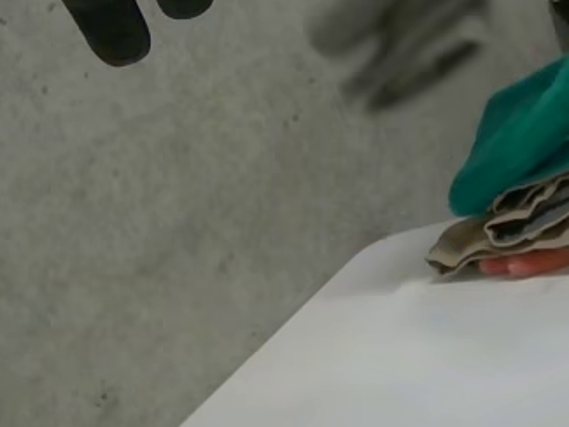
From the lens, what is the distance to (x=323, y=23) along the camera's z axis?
1.05 meters

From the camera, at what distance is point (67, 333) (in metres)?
0.71

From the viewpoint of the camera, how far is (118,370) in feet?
2.39

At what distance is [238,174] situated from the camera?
0.89 meters

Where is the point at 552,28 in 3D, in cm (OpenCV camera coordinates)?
(65.4, -45.4, 160.8)

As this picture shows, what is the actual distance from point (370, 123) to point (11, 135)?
21.20 inches

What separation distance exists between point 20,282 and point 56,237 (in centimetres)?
5.8

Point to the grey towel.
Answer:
[412, 2]

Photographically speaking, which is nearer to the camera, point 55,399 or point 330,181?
point 55,399

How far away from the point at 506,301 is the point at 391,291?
19.7cm

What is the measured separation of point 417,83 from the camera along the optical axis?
1.18 m

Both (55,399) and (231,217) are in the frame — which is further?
(231,217)

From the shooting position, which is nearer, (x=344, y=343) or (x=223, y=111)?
(x=344, y=343)

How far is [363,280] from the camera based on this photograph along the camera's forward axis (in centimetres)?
85.5

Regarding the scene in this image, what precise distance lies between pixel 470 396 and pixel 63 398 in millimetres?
402

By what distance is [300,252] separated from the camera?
92.1 centimetres

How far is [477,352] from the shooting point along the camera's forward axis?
534mm

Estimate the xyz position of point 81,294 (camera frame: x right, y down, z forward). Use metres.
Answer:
(-0.200, 0.082, 0.723)
